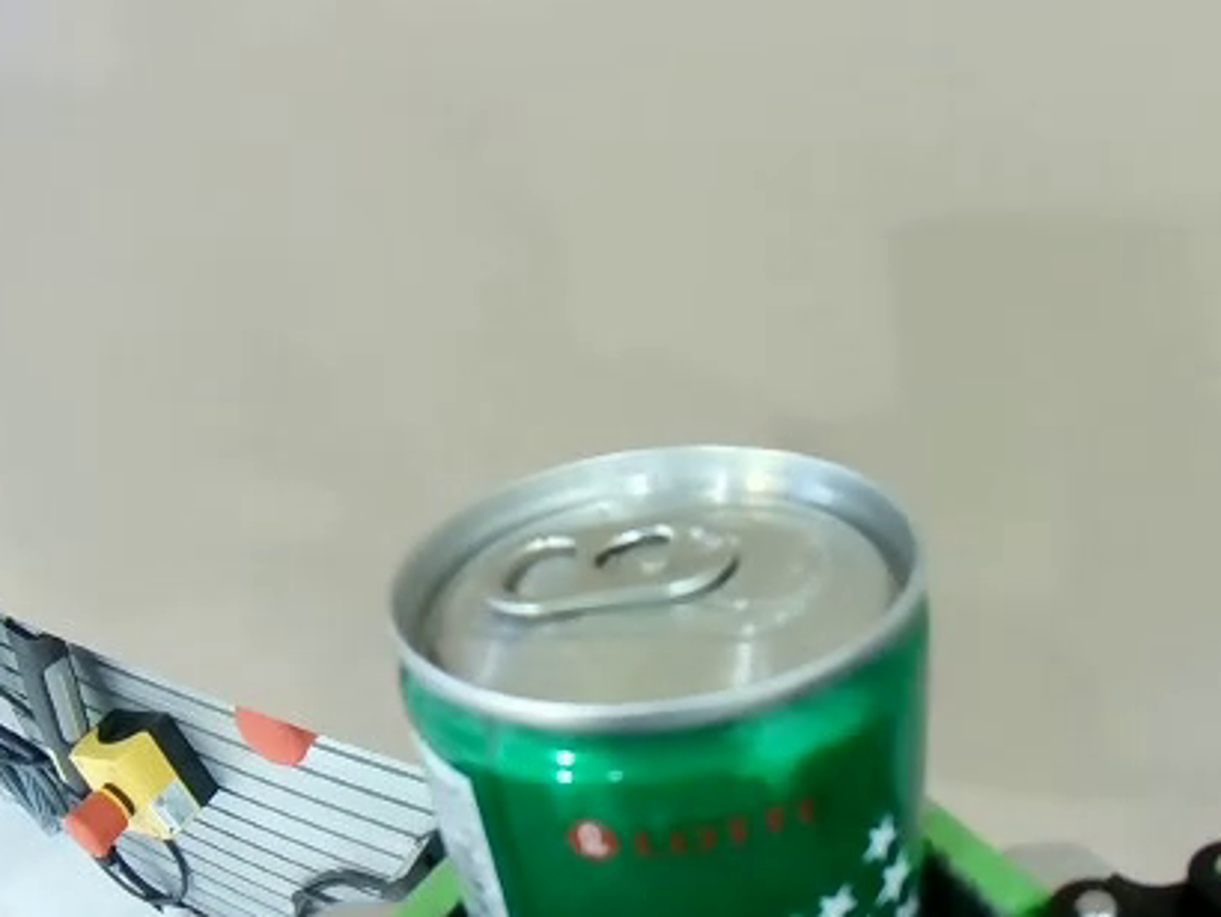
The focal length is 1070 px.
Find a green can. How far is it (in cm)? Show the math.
Position in the image: (668, 644)
Edges: (436, 795), (921, 786)
Apparent size = sqrt((921 - 436)^2 + (795 - 786)^2) = 485 px
True size ≈ 4.7 cm
Depth = focal length * true size / apparent size = 1070 * 4.7 / 485 = 10.4 cm
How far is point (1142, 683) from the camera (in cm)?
21.4
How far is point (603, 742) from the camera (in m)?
0.086
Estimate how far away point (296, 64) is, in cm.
20.2
